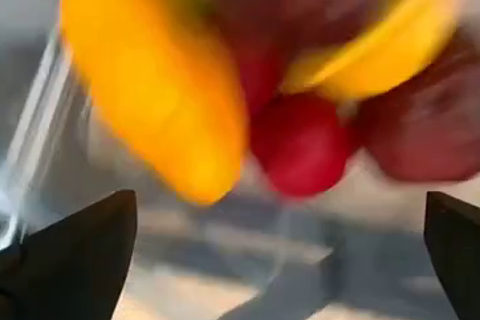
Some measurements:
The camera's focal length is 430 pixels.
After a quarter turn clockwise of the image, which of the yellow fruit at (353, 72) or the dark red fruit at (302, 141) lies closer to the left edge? the dark red fruit
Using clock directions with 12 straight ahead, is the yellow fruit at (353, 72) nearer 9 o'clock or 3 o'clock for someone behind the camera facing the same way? 3 o'clock
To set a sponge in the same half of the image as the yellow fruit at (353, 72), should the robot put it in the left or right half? right
